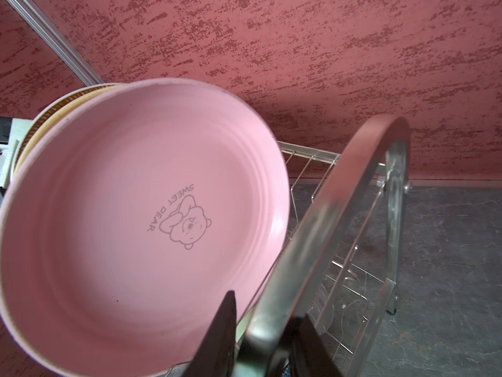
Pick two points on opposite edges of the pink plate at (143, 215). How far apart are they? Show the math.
Actual size ≈ 17.9 cm
Edges: (25, 160), (250, 299)
Size in pixels = √((250 − 25)² + (299 − 160)²) = 264 px
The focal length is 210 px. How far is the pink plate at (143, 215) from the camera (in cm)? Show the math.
Distance from the camera = focal length × actual size ÷ size in pixels = 210 × 17.9 ÷ 264 = 14.2 cm
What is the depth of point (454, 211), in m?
0.432
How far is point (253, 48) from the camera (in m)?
0.413
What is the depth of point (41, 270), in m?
0.118
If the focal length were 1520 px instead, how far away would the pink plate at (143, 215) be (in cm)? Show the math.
Distance from the camera = focal length × actual size ÷ size in pixels = 1520 × 17.9 ÷ 264 = 103.1 cm
